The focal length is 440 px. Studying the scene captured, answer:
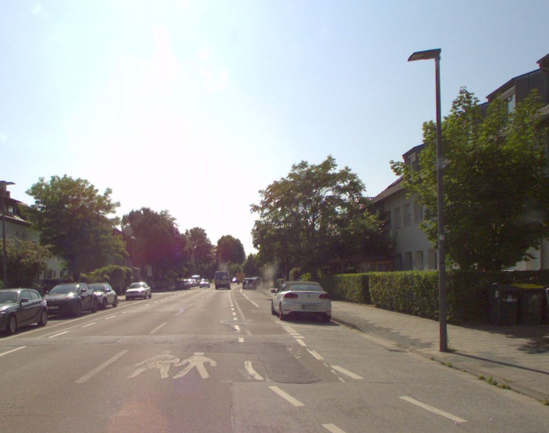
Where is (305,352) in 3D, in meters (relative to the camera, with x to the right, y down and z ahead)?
(0.54, 2.65, 8.79)

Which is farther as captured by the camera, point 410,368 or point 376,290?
point 376,290

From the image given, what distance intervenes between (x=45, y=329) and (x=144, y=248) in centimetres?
4990

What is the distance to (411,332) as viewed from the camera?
12415 millimetres

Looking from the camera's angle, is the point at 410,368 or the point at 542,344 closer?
the point at 410,368

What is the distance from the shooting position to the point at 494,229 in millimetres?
14560

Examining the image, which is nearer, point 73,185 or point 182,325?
point 182,325

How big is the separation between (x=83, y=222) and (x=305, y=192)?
17477mm

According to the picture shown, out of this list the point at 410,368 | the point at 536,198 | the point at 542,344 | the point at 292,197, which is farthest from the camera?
the point at 292,197

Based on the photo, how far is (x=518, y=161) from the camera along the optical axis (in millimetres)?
13618

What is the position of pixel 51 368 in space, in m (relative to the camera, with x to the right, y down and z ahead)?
(-3.71, 2.49, 6.59)

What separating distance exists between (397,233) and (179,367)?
2685 cm

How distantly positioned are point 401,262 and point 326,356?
2500 centimetres

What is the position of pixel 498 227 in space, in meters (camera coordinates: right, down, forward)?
(6.21, 0.45, 14.69)

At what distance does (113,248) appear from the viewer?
36.2m

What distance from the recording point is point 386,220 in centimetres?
3426

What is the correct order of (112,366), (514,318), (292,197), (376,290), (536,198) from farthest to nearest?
(292,197) > (376,290) > (536,198) > (514,318) > (112,366)

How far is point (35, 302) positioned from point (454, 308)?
13120mm

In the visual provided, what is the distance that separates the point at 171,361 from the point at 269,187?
97.5 ft

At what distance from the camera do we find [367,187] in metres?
38.6

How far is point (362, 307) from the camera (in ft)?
66.6

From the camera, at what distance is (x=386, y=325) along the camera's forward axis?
1368 cm

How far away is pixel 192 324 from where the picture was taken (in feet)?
45.4
